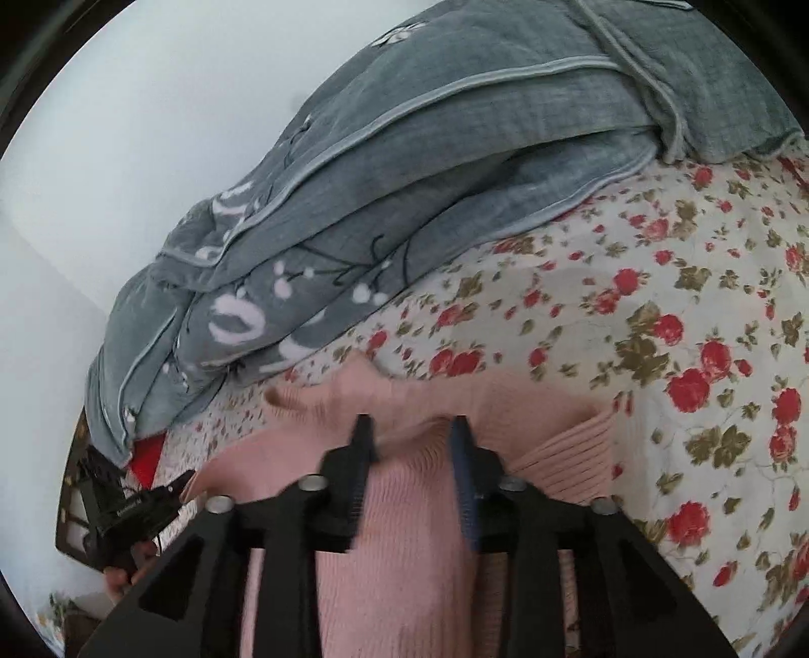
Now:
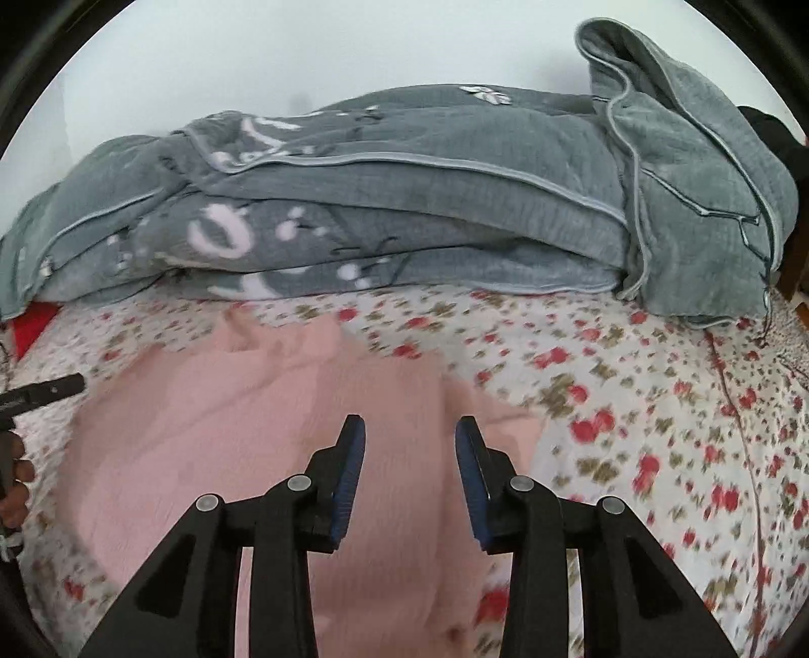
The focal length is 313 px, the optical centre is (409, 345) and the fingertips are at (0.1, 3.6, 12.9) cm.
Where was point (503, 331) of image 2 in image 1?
[546, 280]
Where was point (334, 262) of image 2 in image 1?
[346, 291]
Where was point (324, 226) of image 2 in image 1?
[309, 265]
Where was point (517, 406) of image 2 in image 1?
[588, 387]
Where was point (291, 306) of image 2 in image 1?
[330, 354]
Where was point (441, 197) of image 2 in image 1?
[389, 167]
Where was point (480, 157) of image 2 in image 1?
[401, 97]
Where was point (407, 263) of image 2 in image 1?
[409, 254]
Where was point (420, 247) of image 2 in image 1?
[414, 228]
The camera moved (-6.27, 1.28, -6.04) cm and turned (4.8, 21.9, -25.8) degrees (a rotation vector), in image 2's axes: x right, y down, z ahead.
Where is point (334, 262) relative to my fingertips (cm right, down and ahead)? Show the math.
In image 1: (346, 291)
Lens distortion: small
Without the rotation = (346, 291) rotated by (-4.8, -21.9, 25.8) degrees = (241, 257)
Parallax in x = 241 - 334 = -93 px
Pixels from centre = 241 - 409 = -168 px
Depth = (focal length * move right - pixels from centre * move ahead) / parallax = (313 * (-6.27) - (-168) * (-6.04)) / (-93) = (-1962.51 - 1014.72) / (-93) = -2977.23 / (-93) = 32.0 cm
Right of the camera ~ -8.0 cm
Down from the camera ~ -8.8 cm
From the fingertips = (right, down, depth) - fingertips = (-8.0, -8.8, 32.0) - (0.1, 3.6, 12.9) = (-8.1, -12.4, 19.1) cm
Would the fingertips close on that exact spot? no
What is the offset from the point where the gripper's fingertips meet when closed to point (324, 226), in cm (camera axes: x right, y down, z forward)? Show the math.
In image 1: (309, 265)
Lens distortion: small
Without the rotation = (309, 265) rotated by (-4.8, -21.9, 25.8) degrees = (212, 208)
Parallax in x = 212 - 324 = -112 px
Pixels from centre = 212 - 409 = -197 px
Depth = (focal length * move right - pixels from centre * move ahead) / parallax = (313 * (-6.27) - (-197) * (-6.04)) / (-112) = (-1962.51 - 1189.88) / (-112) = -3152.39 / (-112) = 28.1 cm
Right of the camera ~ -8.3 cm
Down from the camera ~ -11.5 cm
From the fingertips = (right, down, depth) - fingertips = (-8.3, -11.5, 28.1) - (0.1, 3.6, 12.9) = (-8.4, -15.1, 15.2) cm
Would the fingertips close on that exact spot? no
